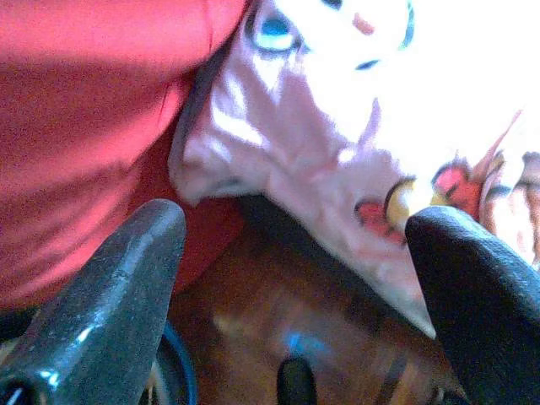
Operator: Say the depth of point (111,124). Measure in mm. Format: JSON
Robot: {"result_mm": 236}
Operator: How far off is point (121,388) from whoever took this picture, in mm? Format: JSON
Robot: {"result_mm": 63}
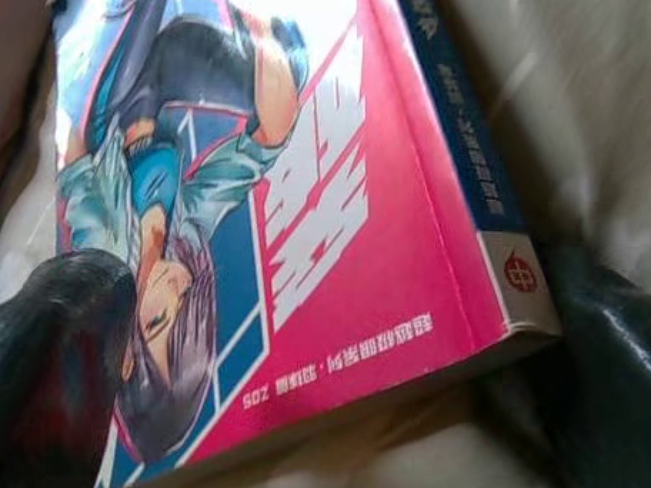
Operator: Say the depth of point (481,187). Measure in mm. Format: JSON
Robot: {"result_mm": 85}
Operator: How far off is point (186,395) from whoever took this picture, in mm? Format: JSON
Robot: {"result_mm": 131}
